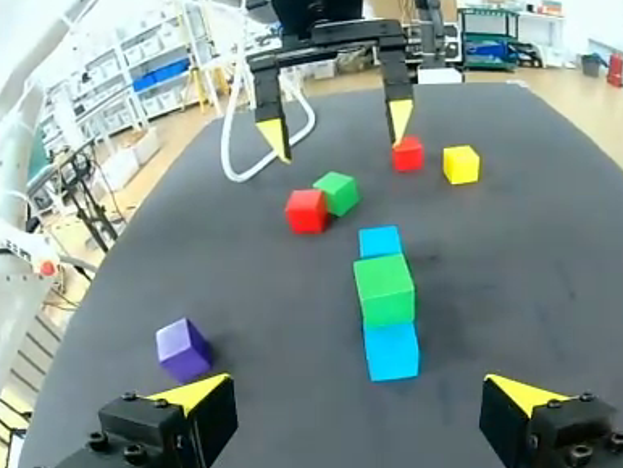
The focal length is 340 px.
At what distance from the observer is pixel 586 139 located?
1.200 feet

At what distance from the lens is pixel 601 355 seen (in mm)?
156

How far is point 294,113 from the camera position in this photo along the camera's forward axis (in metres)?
0.606

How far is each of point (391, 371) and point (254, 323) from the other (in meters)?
0.116

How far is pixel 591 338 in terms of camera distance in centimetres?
16.9

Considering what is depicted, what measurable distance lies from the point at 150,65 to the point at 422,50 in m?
3.419

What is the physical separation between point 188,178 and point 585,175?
547 mm

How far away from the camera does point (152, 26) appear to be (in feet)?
11.090

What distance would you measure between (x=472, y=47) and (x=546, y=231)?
13.074ft

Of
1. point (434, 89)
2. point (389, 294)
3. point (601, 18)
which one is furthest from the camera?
point (601, 18)

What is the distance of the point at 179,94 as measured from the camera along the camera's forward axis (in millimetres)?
3980

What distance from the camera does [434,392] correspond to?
0.180 metres

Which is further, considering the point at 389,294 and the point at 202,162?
the point at 202,162

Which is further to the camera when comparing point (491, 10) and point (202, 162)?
point (491, 10)

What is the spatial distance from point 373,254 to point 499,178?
19.7 centimetres

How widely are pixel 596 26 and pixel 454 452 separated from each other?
560.6 cm

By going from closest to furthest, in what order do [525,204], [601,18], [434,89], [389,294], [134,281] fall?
[389,294] < [525,204] < [134,281] < [434,89] < [601,18]

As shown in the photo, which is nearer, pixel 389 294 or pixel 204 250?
pixel 389 294

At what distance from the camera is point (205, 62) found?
373.5 cm

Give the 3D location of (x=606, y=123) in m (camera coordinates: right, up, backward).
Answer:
(2.350, 1.001, -1.923)

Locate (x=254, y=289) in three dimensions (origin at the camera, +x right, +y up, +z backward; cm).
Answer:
(-4.9, -4.6, -28.6)

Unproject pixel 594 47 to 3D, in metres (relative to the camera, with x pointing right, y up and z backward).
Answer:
(3.790, 2.825, -3.026)

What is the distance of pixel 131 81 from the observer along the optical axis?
12.483 ft
